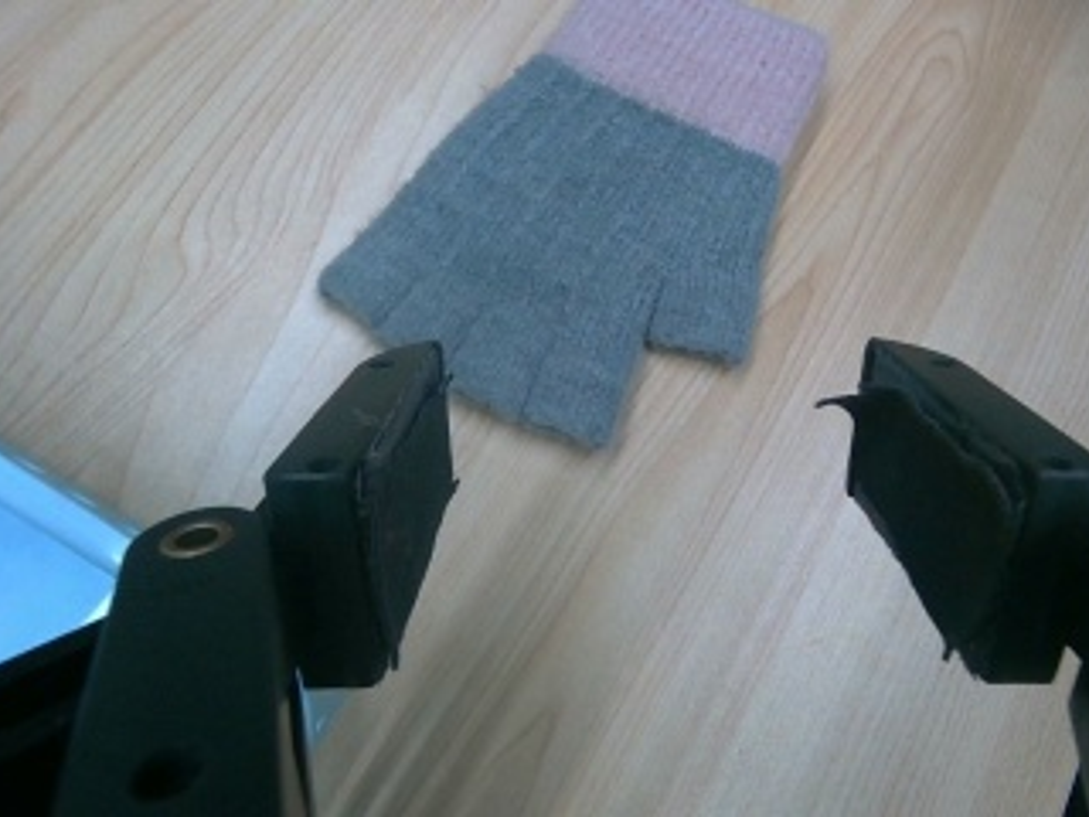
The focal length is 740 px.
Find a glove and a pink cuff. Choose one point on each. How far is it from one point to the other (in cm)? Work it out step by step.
Glove: pixel (563, 246), depth: about 21.1 cm
Pink cuff: pixel (709, 59), depth: about 22.7 cm
Offset across the image: about 7.6 cm
Depth offset = 22.7 - 21.1 = 1.6 cm
Total distance = sqrt(offset across the image^2 + depth offset^2) = sqrt(7.6^2 + 1.6^2) = 7.8 cm
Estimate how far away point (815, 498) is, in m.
0.20
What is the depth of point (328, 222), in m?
0.22
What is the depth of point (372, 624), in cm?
7.9
